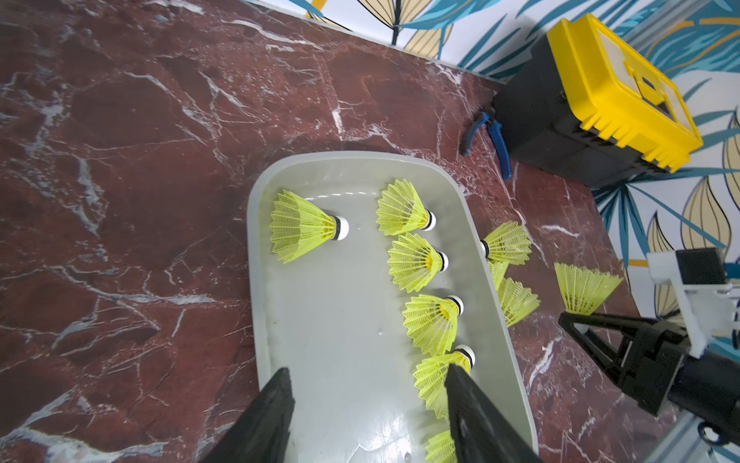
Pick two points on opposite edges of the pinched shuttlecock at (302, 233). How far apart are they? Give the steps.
Actual size ≈ 5.5 cm
Edge pixels: (288, 261), (316, 207)
Size in the image = √((316 − 288)² + (261 − 207)²) = 61 px
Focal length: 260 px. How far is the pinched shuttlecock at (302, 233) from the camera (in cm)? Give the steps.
Depth = focal length × actual size ÷ size in the image = 260 × 5.5 ÷ 61 = 23.4 cm
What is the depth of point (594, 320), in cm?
29.7
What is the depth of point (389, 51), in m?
0.45
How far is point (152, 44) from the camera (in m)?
0.28
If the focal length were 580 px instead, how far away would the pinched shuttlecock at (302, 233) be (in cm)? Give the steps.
Depth = focal length × actual size ÷ size in the image = 580 × 5.5 ÷ 61 = 52.3 cm
